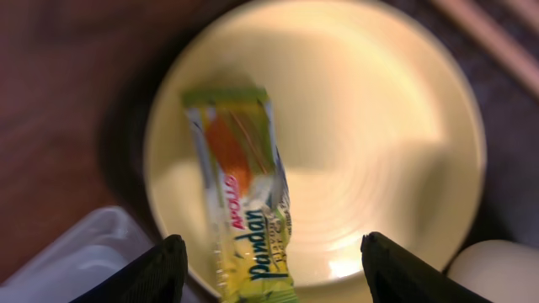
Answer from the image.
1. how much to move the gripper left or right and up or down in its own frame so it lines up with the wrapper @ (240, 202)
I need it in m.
The sideways and vertical offset from the gripper's axis to the wrapper @ (240, 202) is 0.02 m to the left and 0.03 m down.
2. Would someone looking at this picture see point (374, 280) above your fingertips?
No.
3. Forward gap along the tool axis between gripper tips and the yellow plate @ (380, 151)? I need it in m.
The yellow plate @ (380, 151): 0.08 m.
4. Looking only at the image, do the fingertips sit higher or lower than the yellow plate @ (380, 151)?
The fingertips are lower in the image.
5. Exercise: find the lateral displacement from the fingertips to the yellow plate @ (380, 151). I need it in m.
From here, 0.07 m to the right.
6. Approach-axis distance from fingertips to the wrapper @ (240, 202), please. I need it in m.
Roughly 0.06 m.
